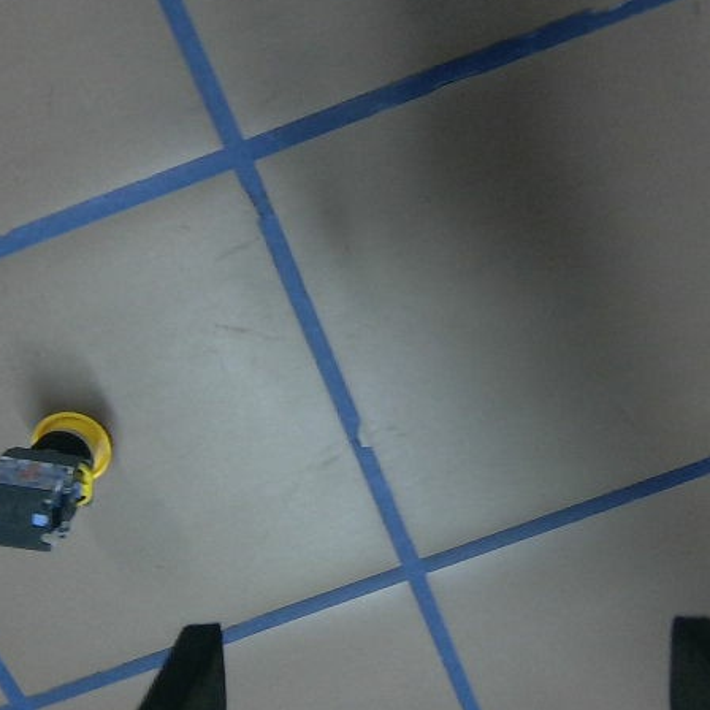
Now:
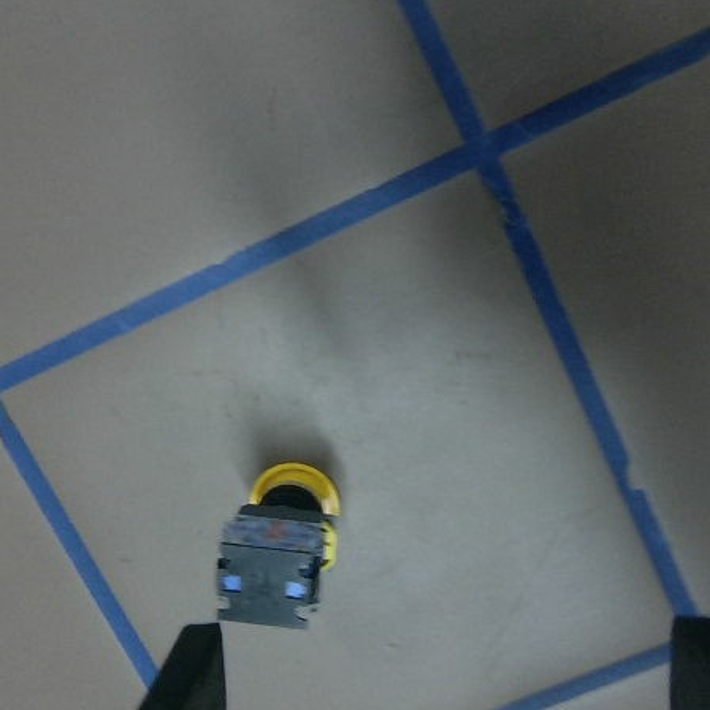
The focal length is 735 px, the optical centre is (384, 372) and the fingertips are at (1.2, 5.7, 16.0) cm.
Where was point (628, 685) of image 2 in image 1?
[358, 603]
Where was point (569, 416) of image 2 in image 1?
[311, 383]
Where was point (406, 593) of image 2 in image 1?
[172, 524]
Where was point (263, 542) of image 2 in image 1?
[14, 481]
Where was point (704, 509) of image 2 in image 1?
[419, 465]
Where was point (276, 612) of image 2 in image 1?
[23, 537]
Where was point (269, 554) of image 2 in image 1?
[17, 491]
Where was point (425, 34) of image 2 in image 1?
[190, 49]
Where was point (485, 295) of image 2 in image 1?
[241, 279]
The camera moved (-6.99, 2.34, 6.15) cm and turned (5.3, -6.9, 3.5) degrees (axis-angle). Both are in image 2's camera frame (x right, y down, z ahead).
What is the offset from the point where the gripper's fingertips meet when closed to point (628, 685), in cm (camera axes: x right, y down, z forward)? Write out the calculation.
Match in image 1: (358, 603)
Lens distortion: small
With the camera's turn undone = (358, 603) rotated by (-5.3, 6.9, -3.5) degrees = (464, 680)
Parallax in x = 464 - 628 = -164 px
Pixels from centre = 464 - 384 = 80 px
Depth = (focal length · move right - pixels from centre · move ahead) / parallax = (735 · (-6.99) - 80 · 6.15) / (-164) = (-5137.65 - 492) / (-164) = -5629.65 / (-164) = 34.3 cm
Right of the camera = (x - centre x) · depth / focal length = (628 - 384) · 34.3 / 735 = 11.4 cm
Down from the camera = (y - centre y) · depth / focal length = (685 - 372) · 34.3 / 735 = 14.6 cm
Offset = (right, down, depth) - fingertips = (11.4, 14.6, 34.3) - (1.2, 5.7, 16.0) = (10.2, 8.9, 18.3) cm
If I closed now, would that point be between the fingertips? no
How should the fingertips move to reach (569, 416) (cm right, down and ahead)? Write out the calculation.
Match in image 1: (311, 383)
Lens distortion: small
With the camera's turn undone = (311, 383) rotated by (-5.3, 6.9, -3.5) degrees = (402, 453)
Parallax in x = 402 - 569 = -167 px
Pixels from centre = 402 - 384 = 18 px
Depth = (focal length · move right - pixels from centre · move ahead) / parallax = (735 · (-6.99) - 18 · 6.15) / (-167) = (-5137.65 - 110.7) / (-167) = -5248.35 / (-167) = 31.4 cm
Right of the camera = (x - centre x) · depth / focal length = (569 - 384) · 31.4 / 735 = 7.9 cm
Down from the camera = (y - centre y) · depth / focal length = (416 - 372) · 31.4 / 735 = 1.9 cm
Offset = (right, down, depth) - fingertips = (7.9, 1.9, 31.4) - (1.2, 5.7, 16.0) = (6.7, -3.8, 15.4) cm
If I closed now, would that point be between the fingertips? no
